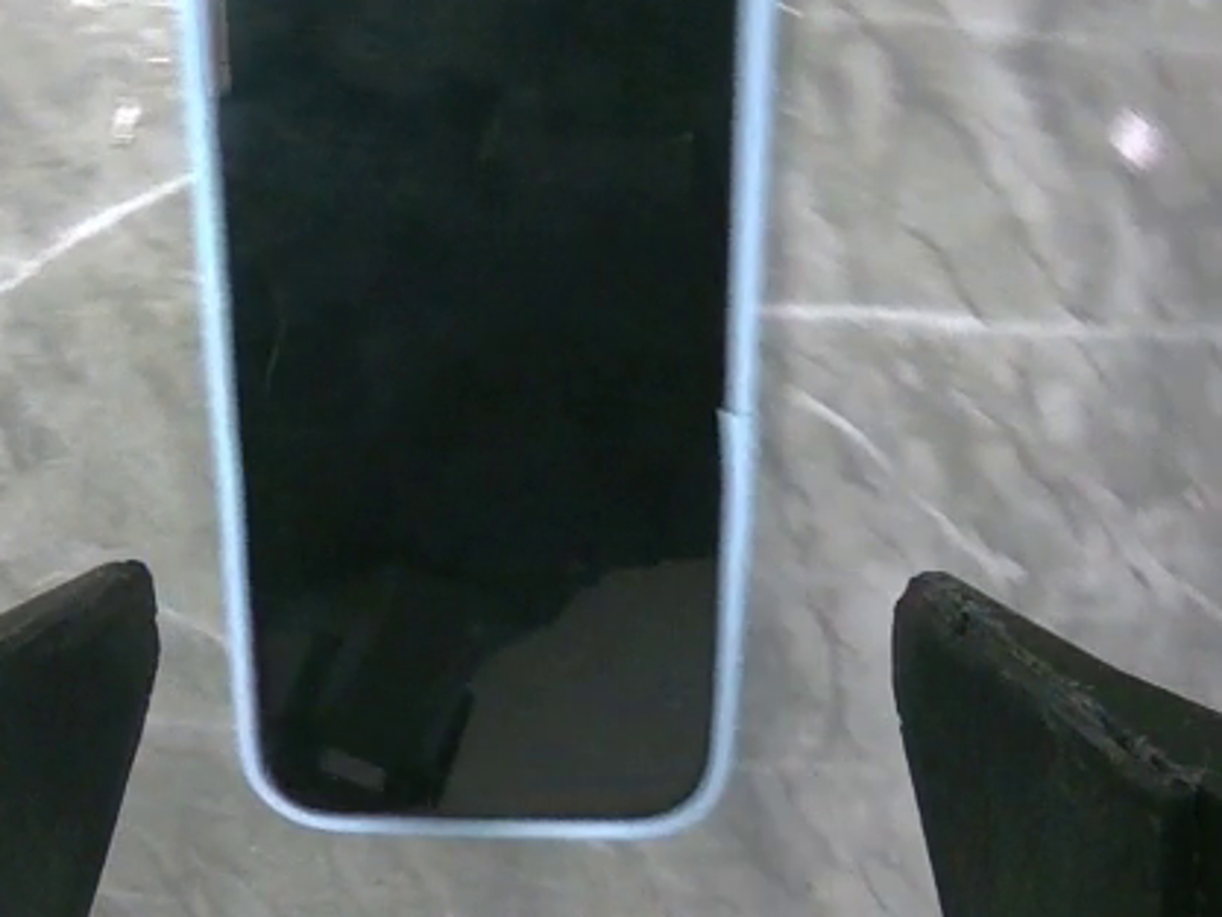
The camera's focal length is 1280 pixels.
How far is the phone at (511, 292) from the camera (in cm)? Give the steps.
True size ≈ 7.9 cm
Edges: (200, 292), (760, 292)
Apparent size = 760 - 200 = 560 px
Distance from the camera = focal length × true size / apparent size = 1280 × 7.9 / 560 = 18.1 cm
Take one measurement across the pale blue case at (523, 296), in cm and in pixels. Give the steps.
True size ≈ 8.0 cm
Edges: (200, 285), (759, 305)
Apparent size = √((759 - 200)² + (305 - 285)²) = 559 px
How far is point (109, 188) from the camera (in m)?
0.183
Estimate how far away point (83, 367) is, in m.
0.191
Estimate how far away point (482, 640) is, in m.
0.198
